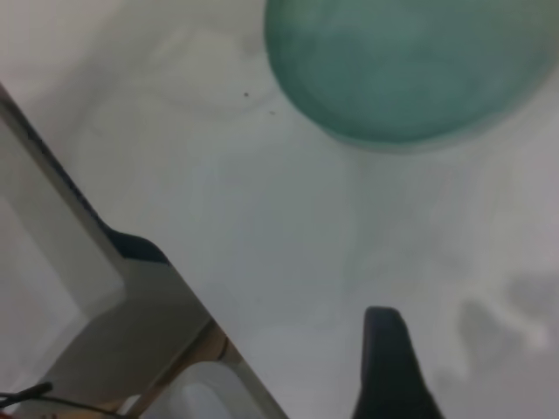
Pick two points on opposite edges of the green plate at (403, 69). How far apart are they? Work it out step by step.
Physical size ≈ 17.8 cm
Opposite edges: (273, 72), (548, 72)
Size in the image = 548 − 273 = 275 px
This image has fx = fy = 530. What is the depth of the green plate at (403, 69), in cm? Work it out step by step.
Depth = focal length × physical size ÷ size in the image = 530 × 17.8 ÷ 275 = 34.3 cm
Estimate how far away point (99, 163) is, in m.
0.459
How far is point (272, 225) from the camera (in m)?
0.381
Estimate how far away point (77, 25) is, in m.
0.502
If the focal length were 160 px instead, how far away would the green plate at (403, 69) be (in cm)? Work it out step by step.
Depth = focal length × physical size ÷ size in the image = 160 × 17.8 ÷ 275 = 10.4 cm
